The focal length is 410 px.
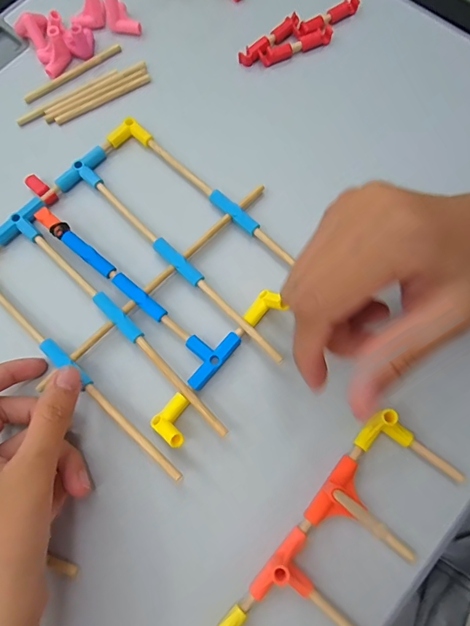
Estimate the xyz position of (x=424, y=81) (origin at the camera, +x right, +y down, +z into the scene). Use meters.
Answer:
(0.150, -0.184, 0.325)

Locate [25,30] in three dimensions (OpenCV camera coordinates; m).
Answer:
(-0.162, -0.219, 0.321)

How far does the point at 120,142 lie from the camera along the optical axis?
30.0cm

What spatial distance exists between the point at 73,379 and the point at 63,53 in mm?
258

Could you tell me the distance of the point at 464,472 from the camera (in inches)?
9.01

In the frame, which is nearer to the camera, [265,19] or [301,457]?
[301,457]

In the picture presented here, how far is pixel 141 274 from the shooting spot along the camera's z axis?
27.3cm

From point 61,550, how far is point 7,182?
25.3cm

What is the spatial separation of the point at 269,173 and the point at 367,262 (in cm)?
19.8

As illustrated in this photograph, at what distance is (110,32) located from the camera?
33.1 cm

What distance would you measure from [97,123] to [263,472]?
0.905ft

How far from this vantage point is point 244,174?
324 mm

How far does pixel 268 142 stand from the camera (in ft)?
1.065

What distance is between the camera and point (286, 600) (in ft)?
0.726

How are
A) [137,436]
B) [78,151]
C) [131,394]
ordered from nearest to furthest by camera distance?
[137,436] < [131,394] < [78,151]

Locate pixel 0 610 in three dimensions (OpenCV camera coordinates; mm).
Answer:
(-95, 121, 164)

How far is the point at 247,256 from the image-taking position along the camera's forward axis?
0.902 feet

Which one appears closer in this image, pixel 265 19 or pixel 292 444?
pixel 292 444

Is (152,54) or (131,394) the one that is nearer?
(131,394)

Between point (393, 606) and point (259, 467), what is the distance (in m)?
0.099

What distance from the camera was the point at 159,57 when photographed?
0.322 metres

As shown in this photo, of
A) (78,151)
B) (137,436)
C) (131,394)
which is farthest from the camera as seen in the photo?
(78,151)

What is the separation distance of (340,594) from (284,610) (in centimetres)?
3.2
